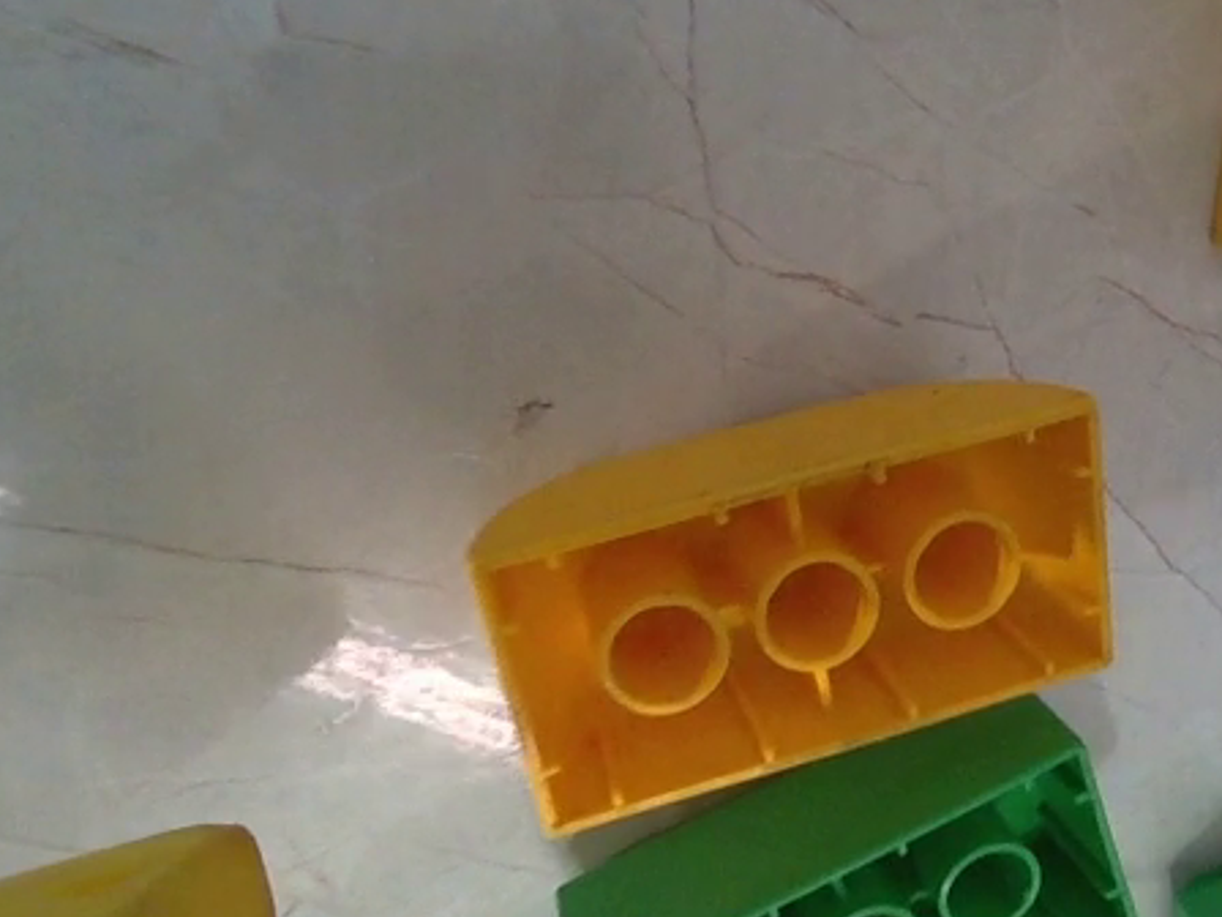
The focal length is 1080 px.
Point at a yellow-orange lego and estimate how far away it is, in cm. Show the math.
Location: (748, 601)
Edge pixels: (503, 670), (1101, 500)
Size in pixels = √((1101 − 503)² + (670 − 500)²) = 622 px
True size ≈ 6.3 cm
Depth = focal length × true size ÷ size in pixels = 1080 × 6.3 ÷ 622 = 10.9 cm
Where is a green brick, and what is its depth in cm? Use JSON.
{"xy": [882, 893], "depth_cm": 12.5}
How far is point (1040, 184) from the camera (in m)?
0.123
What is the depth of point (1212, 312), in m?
0.134
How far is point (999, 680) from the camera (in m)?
0.117
